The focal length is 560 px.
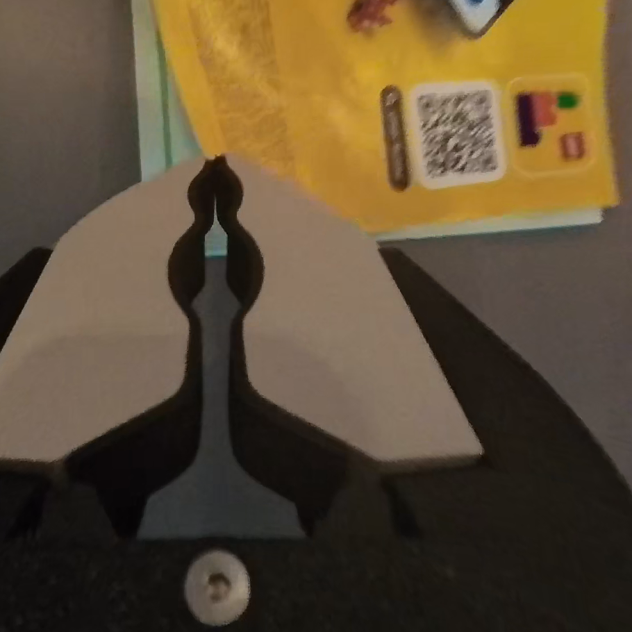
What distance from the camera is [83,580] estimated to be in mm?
53

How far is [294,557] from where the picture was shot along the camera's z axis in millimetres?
58

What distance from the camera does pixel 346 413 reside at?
75mm

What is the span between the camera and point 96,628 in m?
0.051

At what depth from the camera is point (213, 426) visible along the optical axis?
0.189m

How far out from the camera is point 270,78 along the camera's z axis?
174 millimetres

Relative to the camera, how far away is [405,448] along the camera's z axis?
2.86 inches

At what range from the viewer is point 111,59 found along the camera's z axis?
0.509ft
